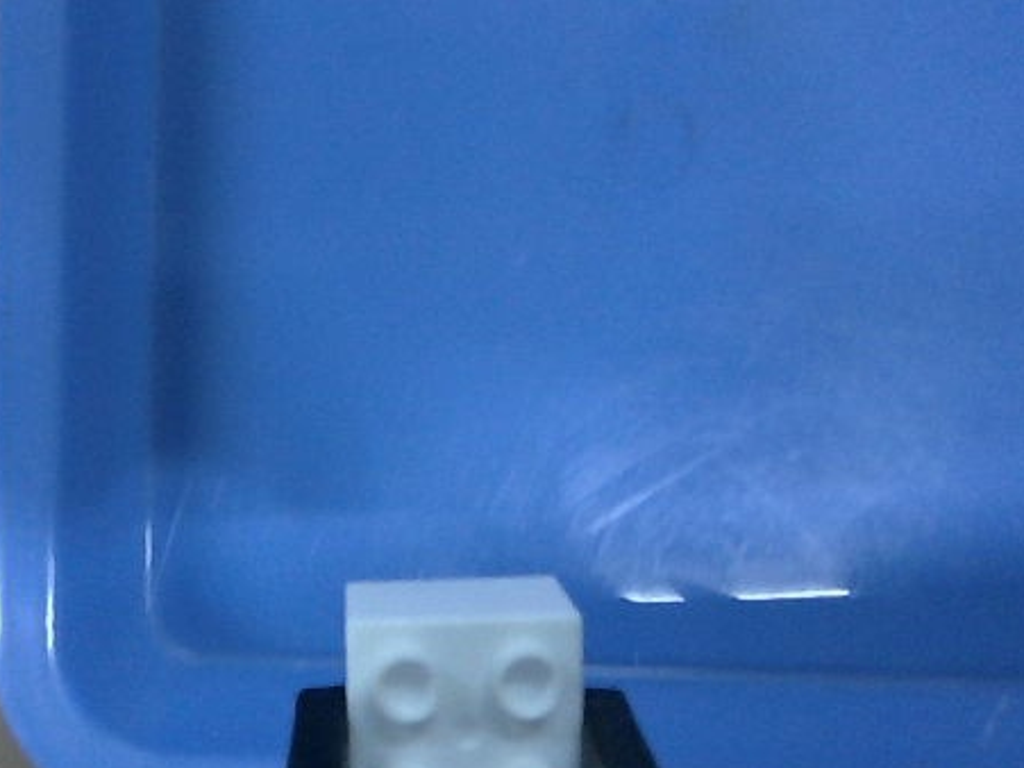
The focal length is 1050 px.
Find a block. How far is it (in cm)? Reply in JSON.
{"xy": [462, 666], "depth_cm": 14.6}
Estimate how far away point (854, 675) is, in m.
0.235
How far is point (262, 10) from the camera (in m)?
0.226
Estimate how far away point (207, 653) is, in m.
0.236
